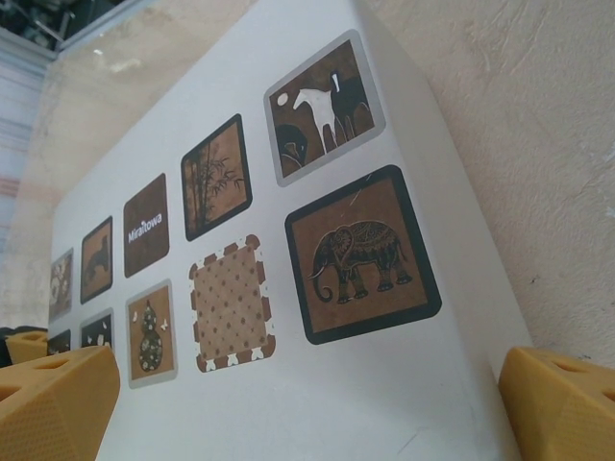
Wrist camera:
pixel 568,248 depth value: 14.0 centimeters
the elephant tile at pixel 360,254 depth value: 9.8 centimeters
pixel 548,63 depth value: 15.5 centimeters
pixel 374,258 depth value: 9.5 centimeters
